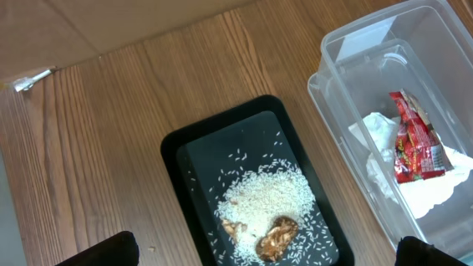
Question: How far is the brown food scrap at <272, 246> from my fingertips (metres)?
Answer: I estimate 0.301 metres.

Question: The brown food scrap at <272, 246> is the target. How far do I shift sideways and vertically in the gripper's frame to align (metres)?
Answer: Move the gripper 0.005 metres to the right and 0.214 metres down.

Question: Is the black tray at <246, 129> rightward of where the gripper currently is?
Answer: No.

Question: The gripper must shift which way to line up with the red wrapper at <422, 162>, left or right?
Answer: The answer is right.

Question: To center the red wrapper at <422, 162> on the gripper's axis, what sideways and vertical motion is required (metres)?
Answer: The in-plane displacement from the gripper axis to the red wrapper at <422, 162> amounts to 0.205 metres to the right and 0.099 metres down.

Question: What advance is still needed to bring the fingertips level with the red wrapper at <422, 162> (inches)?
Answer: Estimated 9.7 inches.

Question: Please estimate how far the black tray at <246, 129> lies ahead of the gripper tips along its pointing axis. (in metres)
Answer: 0.324 metres along the approach axis.

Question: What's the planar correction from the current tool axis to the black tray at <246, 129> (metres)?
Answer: The in-plane displacement from the gripper axis to the black tray at <246, 129> amounts to 0.035 metres to the left and 0.082 metres down.

